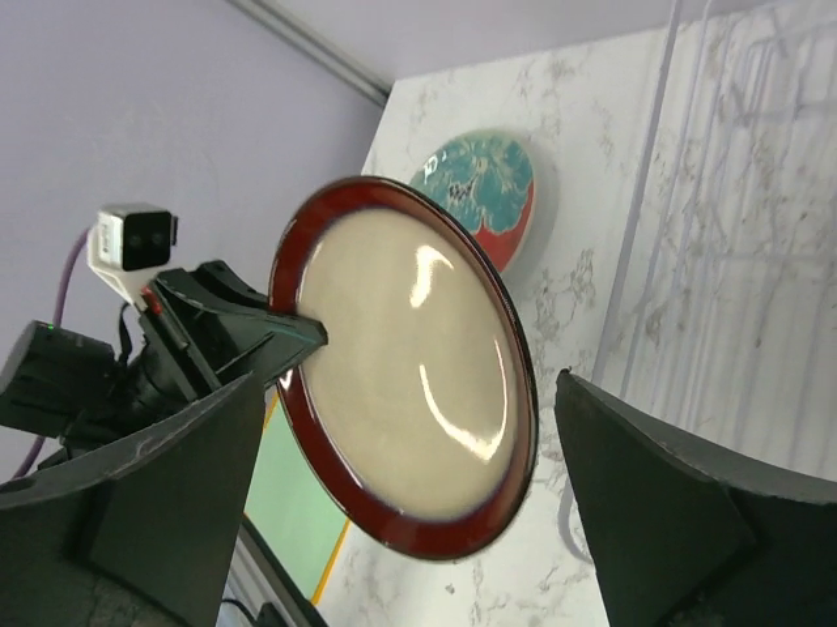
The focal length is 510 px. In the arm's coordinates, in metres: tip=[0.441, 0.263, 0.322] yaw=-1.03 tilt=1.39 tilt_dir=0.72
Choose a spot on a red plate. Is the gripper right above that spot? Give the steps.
Red plate: at (420, 538)
Going straight down, the gripper lands at: (723, 483)
Offset right in the picture ≈ -0.104 m
Offset up in the picture ≈ -0.035 m
Picture right, in the arm's axes = (cos(yaw), sin(yaw)) = (cos(-1.03), sin(-1.03)) = (0.515, -0.857)
Picture up, in the arm's axes = (-sin(yaw), cos(yaw)) = (0.857, 0.515)
Move = offset right · picture right + offset up · picture up = -0.104 · (0.515, -0.857) + (-0.035) · (0.857, 0.515) = (-0.084, 0.071) m
Target = tip + move = (0.441, 0.263) + (-0.084, 0.071) = (0.357, 0.334) m
Distance to move = √((-0.084)² + 0.071²) = 0.110 m
Lined up (within 0.02 m)? 0.110 ≥ 0.02, so no
